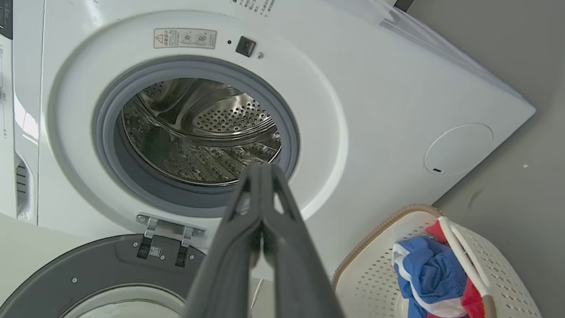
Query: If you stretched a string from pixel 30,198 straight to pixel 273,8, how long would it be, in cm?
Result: 57.9 centimeters
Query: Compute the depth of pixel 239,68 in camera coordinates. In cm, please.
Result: 43.9 centimeters
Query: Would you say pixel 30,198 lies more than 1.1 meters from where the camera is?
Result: nope
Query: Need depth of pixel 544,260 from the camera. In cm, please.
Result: 47.2 centimeters
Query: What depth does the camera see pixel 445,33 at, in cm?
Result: 79.6 centimeters
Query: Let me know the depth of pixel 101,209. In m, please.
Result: 0.585 meters
